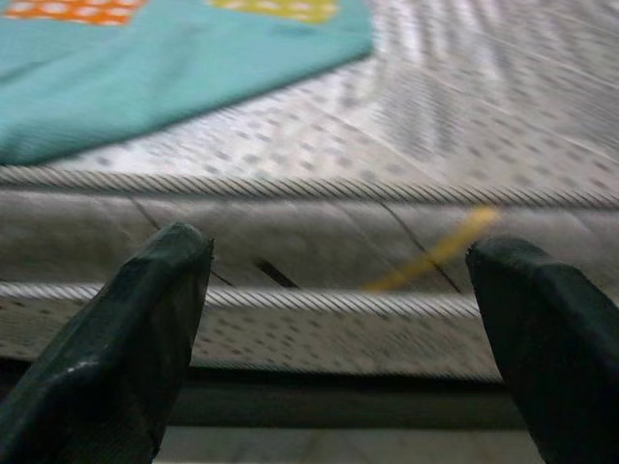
Note to self: check how much farther the point at (300, 249) is from the camera than the point at (562, 364).
17.0 centimetres
Determine whether the point at (426, 136) is positioned farther from the camera than the point at (140, 429). (yes/no)
Yes
Tell me the distance from the viewpoint to the point at (481, 266).
9.6 centimetres
I want to know how far the point at (95, 308) is from the camera.
6.2 centimetres
Next, the distance between the point at (426, 136) and the point at (300, 249).
12.2 centimetres
camera to the point at (287, 35) distance pls
35.1 centimetres
